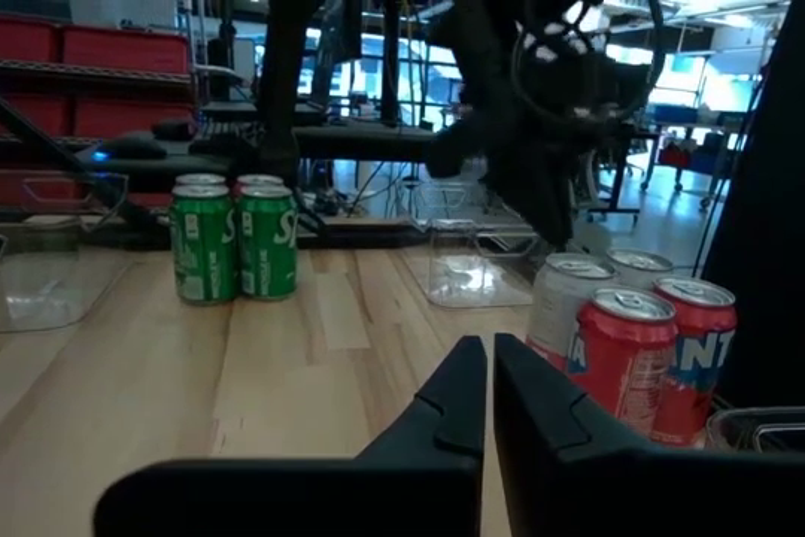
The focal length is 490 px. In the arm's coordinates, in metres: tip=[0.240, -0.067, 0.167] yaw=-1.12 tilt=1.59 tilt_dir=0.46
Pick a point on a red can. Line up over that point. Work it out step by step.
Red can: pixel (622, 351)
Where the gripper would land: below the image
Gap right in the image: about 0.118 m
Gap up in the image: about 0.175 m
Image right, in the arm's axes = (cos(yaw), sin(yaw)) = (cos(-1.12), sin(-1.12)) = (0.436, -0.900)
Image up, in the arm's axes = (-sin(yaw), cos(yaw)) = (0.900, 0.436)
Move = gap right * image right + gap up * image up = 0.118 * (0.436, -0.900) + 0.175 * (0.900, 0.436) = (0.209, -0.030) m
Goal = tip + move = (0.240, -0.067) + (0.209, -0.030) = (0.449, -0.097) m
Distance to move = sqrt(0.209^2 + (-0.030)^2) = 0.211 m
Already lined up (within 0.02 m)? 0.211 >= 0.02, so no
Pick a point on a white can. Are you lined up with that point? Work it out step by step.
White can: pixel (641, 266)
Where the gripper would land: below the image
Gap right in the image: about 0.167 m
Gap up in the image: about 0.279 m
Image right, in the arm's axes = (cos(yaw), sin(yaw)) = (cos(-1.12), sin(-1.12)) = (0.436, -0.900)
Image up, in the arm's axes = (-sin(yaw), cos(yaw)) = (0.900, 0.436)
Move = gap right * image right + gap up * image up = 0.167 * (0.436, -0.900) + 0.279 * (0.900, 0.436) = (0.324, -0.029) m
Goal = tip + move = (0.240, -0.067) + (0.324, -0.029) = (0.564, -0.096) m
Distance to move = sqrt(0.324^2 + (-0.029)^2) = 0.325 m
Lined up (within 0.02 m)? 0.325 >= 0.02, so no
